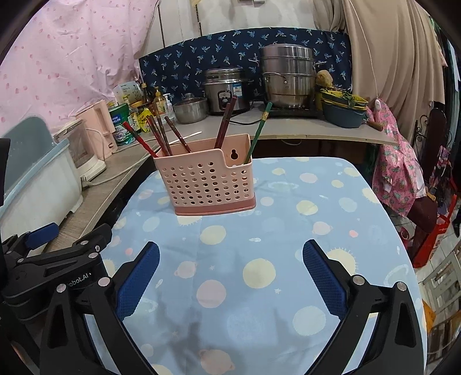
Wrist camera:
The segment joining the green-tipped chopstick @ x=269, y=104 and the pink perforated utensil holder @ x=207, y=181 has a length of 19 centimetres.
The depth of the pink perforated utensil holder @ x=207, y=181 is 34 centimetres.
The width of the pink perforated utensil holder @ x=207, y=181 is 18 centimetres.
